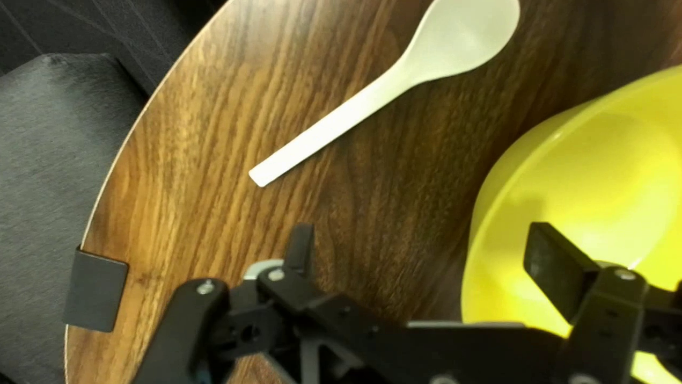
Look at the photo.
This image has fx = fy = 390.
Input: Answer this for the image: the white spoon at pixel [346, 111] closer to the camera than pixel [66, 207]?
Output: Yes
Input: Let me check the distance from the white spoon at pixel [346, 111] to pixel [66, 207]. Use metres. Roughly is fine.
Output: Roughly 0.94 metres
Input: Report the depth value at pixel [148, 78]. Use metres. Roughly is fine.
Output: Roughly 1.16 metres
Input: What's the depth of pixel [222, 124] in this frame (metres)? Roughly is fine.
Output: Roughly 0.19 metres
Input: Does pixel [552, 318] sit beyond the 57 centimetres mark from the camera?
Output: No
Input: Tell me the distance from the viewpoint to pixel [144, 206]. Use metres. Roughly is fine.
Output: Roughly 0.21 metres
